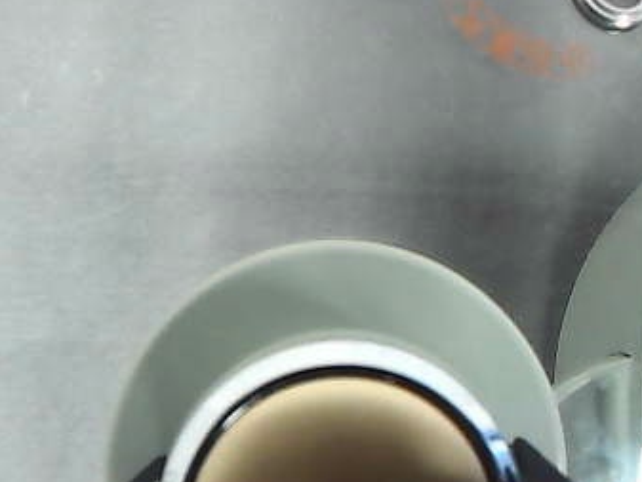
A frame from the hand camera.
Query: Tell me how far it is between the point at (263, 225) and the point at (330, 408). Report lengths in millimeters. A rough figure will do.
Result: Approx. 308 millimeters.
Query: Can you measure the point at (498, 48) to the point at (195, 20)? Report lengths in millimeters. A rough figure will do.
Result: Approx. 147 millimeters.
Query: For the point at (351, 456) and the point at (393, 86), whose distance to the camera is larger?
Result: The point at (393, 86).
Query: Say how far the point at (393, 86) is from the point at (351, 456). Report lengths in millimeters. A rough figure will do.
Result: Approx. 328 millimeters.
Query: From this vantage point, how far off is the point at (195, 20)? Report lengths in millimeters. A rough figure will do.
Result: Approx. 428 millimeters.
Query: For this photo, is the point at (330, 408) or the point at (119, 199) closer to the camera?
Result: The point at (330, 408).
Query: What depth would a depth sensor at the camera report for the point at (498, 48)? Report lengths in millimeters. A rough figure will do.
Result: Approx. 411 millimeters.
